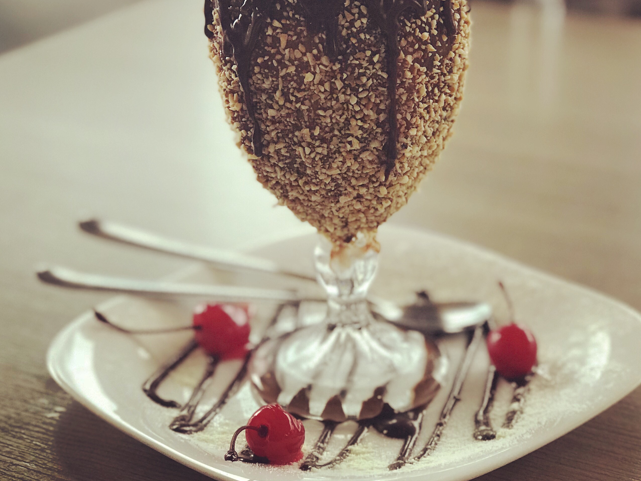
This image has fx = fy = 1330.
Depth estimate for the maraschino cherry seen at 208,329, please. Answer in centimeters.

Looks like 50.3 cm.

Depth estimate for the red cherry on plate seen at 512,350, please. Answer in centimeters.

Looks like 48.0 cm.

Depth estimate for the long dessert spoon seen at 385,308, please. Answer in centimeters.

Looks like 53.8 cm.

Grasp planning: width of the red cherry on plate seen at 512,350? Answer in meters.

It measures about 0.020 m.

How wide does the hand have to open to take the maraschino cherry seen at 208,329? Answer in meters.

It's about 0.019 m across.

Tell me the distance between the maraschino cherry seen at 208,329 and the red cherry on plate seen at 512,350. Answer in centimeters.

roughly 11.4 cm

